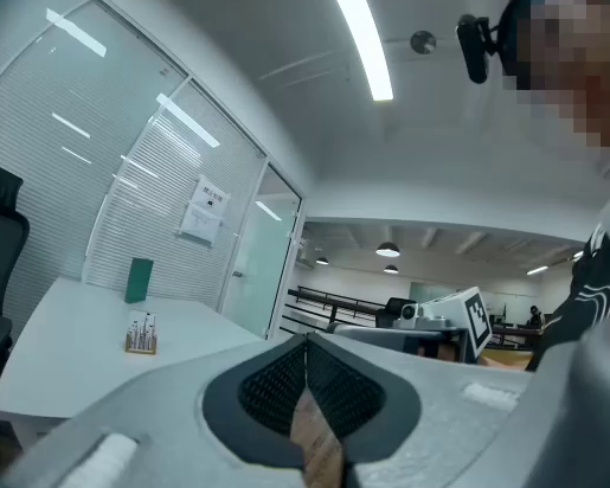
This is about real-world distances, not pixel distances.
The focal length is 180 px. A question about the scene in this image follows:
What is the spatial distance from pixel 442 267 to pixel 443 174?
4441 millimetres

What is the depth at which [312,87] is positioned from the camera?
2.04 metres

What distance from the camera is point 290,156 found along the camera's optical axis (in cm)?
230.4

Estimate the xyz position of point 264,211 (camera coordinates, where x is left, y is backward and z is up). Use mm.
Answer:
(473, -2059, 384)

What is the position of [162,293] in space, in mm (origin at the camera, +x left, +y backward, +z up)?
(1040, -1088, -356)

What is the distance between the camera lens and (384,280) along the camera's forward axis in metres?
5.76

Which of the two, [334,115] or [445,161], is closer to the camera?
[445,161]

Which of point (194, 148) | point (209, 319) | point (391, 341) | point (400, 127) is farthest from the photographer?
point (400, 127)

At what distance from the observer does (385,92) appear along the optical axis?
1266 millimetres

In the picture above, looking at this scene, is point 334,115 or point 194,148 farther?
point 334,115

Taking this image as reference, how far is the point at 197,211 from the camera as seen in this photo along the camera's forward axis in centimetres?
130.2

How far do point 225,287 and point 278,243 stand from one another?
96.3cm

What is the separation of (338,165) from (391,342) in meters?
3.12

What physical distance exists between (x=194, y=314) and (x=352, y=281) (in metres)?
5.75

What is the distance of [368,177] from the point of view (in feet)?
8.27

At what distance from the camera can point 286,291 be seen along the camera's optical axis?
2446mm

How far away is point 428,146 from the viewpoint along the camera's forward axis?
2.22m

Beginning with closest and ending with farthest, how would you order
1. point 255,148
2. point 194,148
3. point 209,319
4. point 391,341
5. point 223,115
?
point 391,341, point 209,319, point 194,148, point 223,115, point 255,148

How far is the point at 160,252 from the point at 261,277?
117.9cm

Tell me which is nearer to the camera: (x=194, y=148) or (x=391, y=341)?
(x=391, y=341)

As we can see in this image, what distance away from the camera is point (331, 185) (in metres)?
2.77

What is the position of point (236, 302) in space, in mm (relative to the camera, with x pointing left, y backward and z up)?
(724, -1767, -616)

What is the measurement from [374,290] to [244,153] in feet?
18.59
